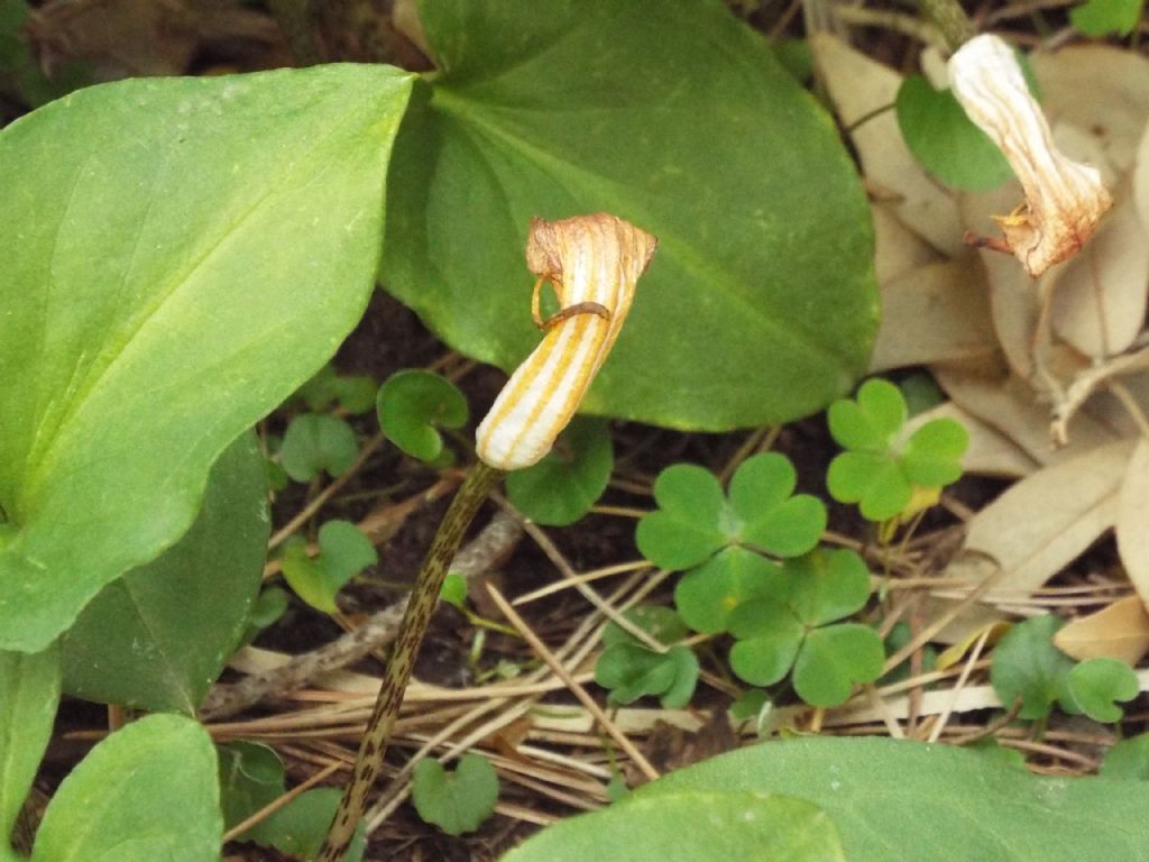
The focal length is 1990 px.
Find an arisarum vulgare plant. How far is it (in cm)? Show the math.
Position in the image: (1030, 157)
Opposite edges: (974, 38), (1071, 254)
Size in the image = sqrt((1071 - 974)**2 + (254 - 38)**2) = 237 px
Actual size ~ 3.6 cm
Depth = focal length * actual size / size in the image = 1990 * 3.6 / 237 = 30.2 cm
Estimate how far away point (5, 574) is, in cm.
27.5
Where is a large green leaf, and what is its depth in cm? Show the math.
Position in the image: (178, 601)
Opposite edges: (107, 702), (264, 458)
Size in the image = sqrt((264 - 107)**2 + (702 - 458)**2) = 290 px
Actual size ~ 4.7 cm
Depth = focal length * actual size / size in the image = 1990 * 4.7 / 290 = 32.3 cm
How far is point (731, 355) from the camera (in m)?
0.359
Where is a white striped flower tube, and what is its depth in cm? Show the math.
Position in the image: (570, 335)
Opposite edges: (508, 468), (614, 218)
Size in the image = sqrt((614 - 508)**2 + (468 - 218)**2) = 272 px
Actual size ~ 3.7 cm
Depth = focal length * actual size / size in the image = 1990 * 3.7 / 272 = 27.1 cm
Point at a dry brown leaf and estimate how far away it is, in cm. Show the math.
Position in the image: (883, 141)
Opposite edges: (821, 34), (950, 256)
Size in the image = sqrt((950 - 821)**2 + (256 - 34)**2) = 257 px
Actual size ~ 5.3 cm
Depth = focal length * actual size / size in the image = 1990 * 5.3 / 257 = 41.0 cm
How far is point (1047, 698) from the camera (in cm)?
35.6
